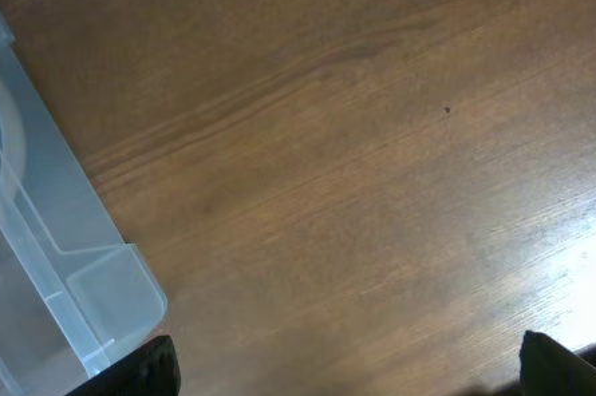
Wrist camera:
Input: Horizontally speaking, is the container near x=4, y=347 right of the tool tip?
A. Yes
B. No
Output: B
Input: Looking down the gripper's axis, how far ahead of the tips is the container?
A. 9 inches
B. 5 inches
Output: A
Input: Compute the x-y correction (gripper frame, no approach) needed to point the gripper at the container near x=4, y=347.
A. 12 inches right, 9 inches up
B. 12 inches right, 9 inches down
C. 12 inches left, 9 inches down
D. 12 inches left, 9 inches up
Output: C
